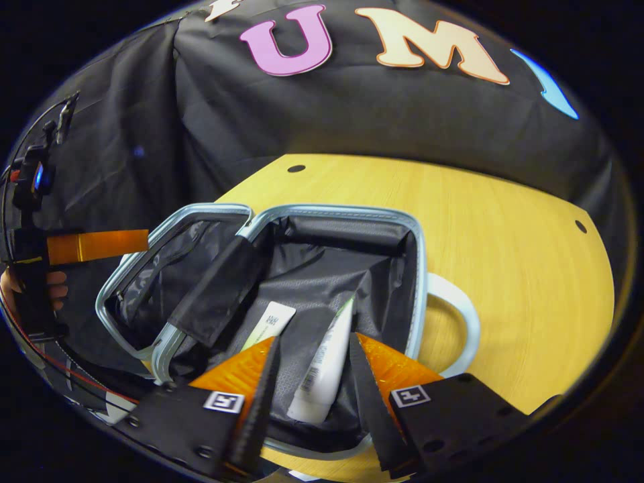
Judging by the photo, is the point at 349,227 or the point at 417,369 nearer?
the point at 417,369

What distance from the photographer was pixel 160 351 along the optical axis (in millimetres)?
150

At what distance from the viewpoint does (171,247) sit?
0.337 m

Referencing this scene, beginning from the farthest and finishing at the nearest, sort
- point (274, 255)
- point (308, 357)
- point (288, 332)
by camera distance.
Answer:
point (274, 255) → point (288, 332) → point (308, 357)

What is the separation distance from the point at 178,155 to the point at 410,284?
3.110 ft

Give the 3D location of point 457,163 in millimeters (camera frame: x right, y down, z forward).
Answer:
(397, -261, 498)

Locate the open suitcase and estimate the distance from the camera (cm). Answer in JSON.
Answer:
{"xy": [312, 268], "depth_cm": 29.8}

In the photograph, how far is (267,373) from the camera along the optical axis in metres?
0.080

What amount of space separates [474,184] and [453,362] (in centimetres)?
49.8

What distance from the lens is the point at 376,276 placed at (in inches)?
10.96

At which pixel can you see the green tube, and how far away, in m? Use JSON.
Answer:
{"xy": [267, 325], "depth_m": 0.239}

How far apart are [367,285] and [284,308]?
112 mm

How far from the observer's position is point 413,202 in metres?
0.414

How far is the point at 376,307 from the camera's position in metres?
0.247

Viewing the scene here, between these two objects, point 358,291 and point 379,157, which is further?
point 379,157

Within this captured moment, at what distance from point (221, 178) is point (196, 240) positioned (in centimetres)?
60.1

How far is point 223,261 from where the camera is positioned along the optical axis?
243mm

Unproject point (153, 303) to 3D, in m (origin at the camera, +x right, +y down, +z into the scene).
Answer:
(-0.262, 0.109, 0.246)

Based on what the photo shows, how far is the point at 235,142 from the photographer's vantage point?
2.365 ft
